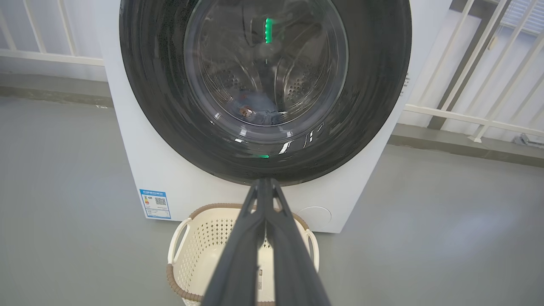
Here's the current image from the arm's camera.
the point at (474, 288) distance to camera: 531 mm.
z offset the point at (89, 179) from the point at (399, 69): 351 mm.
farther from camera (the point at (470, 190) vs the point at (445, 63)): The point at (445, 63).
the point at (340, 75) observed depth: 370 mm.
